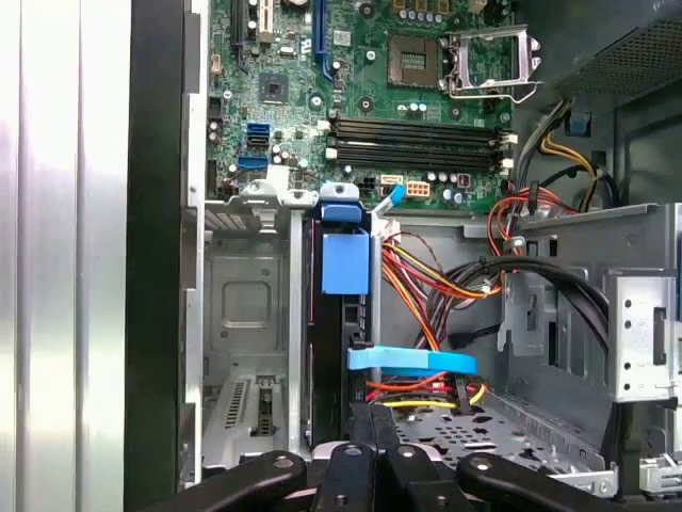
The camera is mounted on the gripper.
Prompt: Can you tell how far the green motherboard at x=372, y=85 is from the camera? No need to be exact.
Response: Around 34 centimeters

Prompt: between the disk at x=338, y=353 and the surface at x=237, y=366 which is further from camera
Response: The surface at x=237, y=366

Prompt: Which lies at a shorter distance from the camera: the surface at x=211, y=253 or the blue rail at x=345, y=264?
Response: The blue rail at x=345, y=264

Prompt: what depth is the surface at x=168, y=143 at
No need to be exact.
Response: Around 16 centimeters

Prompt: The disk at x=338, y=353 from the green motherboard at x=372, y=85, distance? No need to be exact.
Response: Around 24 centimeters

